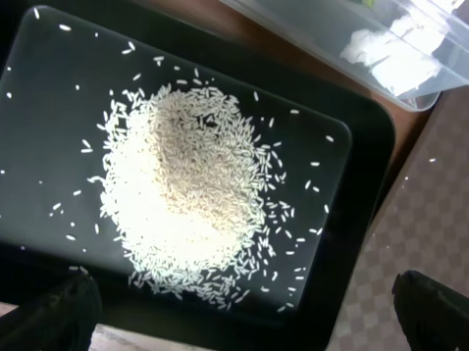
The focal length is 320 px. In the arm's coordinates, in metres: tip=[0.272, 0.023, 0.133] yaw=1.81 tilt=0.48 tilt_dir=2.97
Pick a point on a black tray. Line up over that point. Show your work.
Black tray: at (5, 277)
Going straight down, the gripper lands at: (204, 219)
Error right in the image ~ -0.126 m
Error up in the image ~ -0.033 m
Image right, in the arm's axes = (cos(yaw), sin(yaw)) = (cos(1.81), sin(1.81)) = (-0.237, 0.972)
Image up, in the arm's axes = (-sin(yaw), cos(yaw)) = (-0.972, -0.237)
Move = error right * image right + error up * image up = -0.126 * (-0.237, 0.972) + (-0.033) * (-0.972, -0.237) = (0.062, -0.115) m
Target = tip + move = (0.272, 0.023) + (0.062, -0.115) = (0.334, -0.092) m
Length of the move = sqrt(0.062**2 + (-0.115)**2) = 0.131 m
Already lined up (within 0.02 m)? 0.131 >= 0.02, so no
